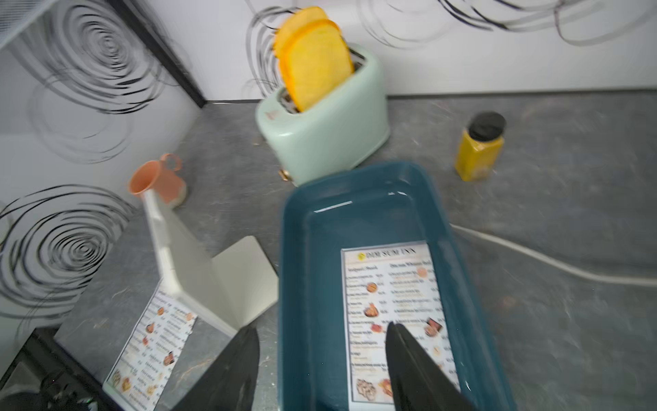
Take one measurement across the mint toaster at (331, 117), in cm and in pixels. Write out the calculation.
True size ≈ 21.2 cm
Edges: (275, 153), (384, 85)
Size in pixels = √((384 − 275)² + (153 − 85)²) = 128 px
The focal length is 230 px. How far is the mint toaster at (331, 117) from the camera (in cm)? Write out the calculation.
Distance from the camera = focal length × true size / size in pixels = 230 × 21.2 / 128 = 38.1 cm
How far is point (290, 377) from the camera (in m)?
0.30
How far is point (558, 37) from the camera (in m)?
0.39
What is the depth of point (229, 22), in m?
0.58
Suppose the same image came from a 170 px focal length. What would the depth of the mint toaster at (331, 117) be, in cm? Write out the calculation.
Distance from the camera = focal length × true size / size in pixels = 170 × 21.2 / 128 = 28.2 cm
